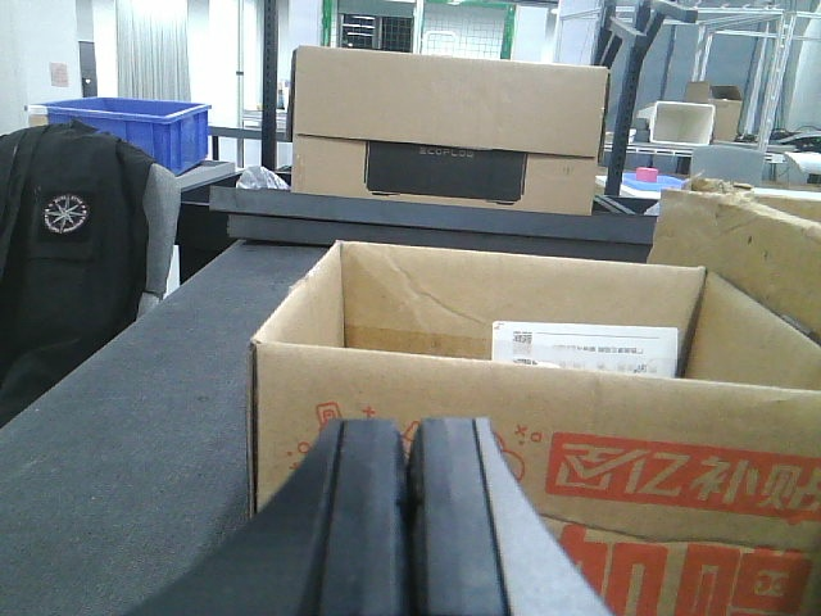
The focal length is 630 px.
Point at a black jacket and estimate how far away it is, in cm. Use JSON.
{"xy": [71, 257], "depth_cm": 108.5}
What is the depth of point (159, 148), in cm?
159.3
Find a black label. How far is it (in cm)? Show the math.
Pixel: (445, 172)
Edge pixels: (367, 166), (523, 178)
Apparent size = √((523 − 367)² + (178 − 166)²) = 156 px
Actual size ≈ 24.3 cm
Distance = focal length × actual size ÷ apparent size = 630 × 24.3 ÷ 156 = 98.1 cm
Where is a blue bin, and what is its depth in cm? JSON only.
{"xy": [130, 128], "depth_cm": 156.4}
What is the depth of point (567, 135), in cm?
95.1
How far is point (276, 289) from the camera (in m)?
0.782
